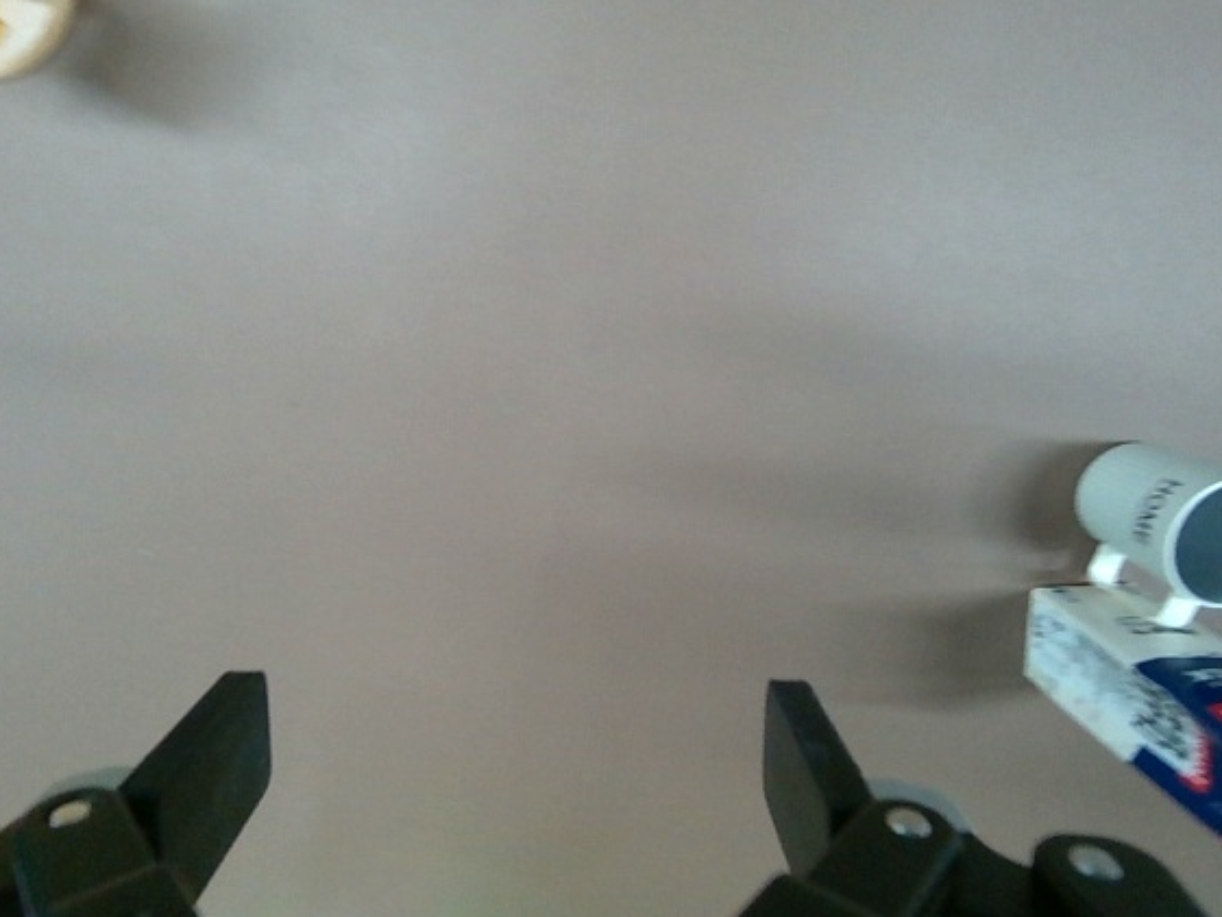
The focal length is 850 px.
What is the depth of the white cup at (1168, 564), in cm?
53.9
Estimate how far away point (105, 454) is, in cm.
57.3
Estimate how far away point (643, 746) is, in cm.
62.7
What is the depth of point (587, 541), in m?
0.592
